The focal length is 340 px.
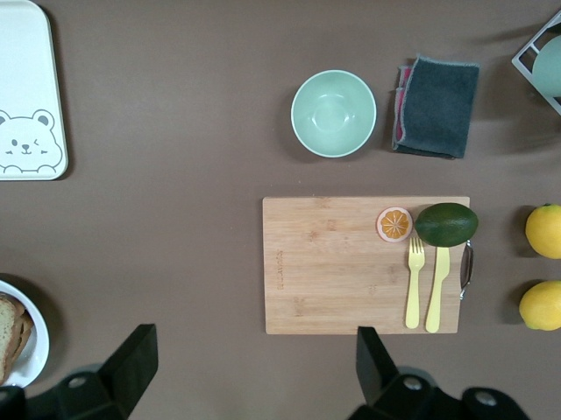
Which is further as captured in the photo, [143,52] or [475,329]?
[475,329]

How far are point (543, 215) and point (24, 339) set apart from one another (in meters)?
0.876

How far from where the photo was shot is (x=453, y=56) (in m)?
0.513

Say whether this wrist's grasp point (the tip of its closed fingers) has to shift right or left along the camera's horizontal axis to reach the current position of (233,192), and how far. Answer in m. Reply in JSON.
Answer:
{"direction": "left", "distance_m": 0.070}

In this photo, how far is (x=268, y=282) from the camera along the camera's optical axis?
573 mm

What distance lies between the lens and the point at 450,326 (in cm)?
58.1

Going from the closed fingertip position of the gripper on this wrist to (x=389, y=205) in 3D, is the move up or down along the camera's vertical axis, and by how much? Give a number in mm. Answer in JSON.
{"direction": "up", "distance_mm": 70}

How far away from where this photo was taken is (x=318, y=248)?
560 millimetres

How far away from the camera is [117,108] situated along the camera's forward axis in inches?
21.32

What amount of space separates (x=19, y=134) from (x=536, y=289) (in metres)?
0.876

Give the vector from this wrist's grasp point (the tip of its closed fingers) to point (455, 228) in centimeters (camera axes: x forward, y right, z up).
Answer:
(32.8, 26.2, 3.4)

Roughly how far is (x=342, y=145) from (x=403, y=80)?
0.138 metres

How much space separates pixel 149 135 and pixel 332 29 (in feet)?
1.089

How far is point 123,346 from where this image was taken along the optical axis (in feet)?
0.417

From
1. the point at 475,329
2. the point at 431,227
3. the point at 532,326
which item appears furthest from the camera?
the point at 475,329

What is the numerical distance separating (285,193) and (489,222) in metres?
0.341

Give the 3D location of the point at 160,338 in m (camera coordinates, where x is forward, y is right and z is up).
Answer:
(0.609, -0.220, -0.229)

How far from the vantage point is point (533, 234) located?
52.5 cm

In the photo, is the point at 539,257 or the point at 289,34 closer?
the point at 289,34

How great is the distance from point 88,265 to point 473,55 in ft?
2.356

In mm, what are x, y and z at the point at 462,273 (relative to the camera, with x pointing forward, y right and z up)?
(568, 303, -105)

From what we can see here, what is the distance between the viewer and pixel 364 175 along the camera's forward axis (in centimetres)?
54.9

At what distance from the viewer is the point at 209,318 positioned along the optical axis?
60.0cm

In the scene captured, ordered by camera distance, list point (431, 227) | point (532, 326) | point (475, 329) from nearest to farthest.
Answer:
1. point (431, 227)
2. point (532, 326)
3. point (475, 329)

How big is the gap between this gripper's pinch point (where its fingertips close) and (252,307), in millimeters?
445

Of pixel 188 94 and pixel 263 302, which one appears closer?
pixel 188 94

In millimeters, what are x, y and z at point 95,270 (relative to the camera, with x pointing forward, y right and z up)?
(590, -327, -104)
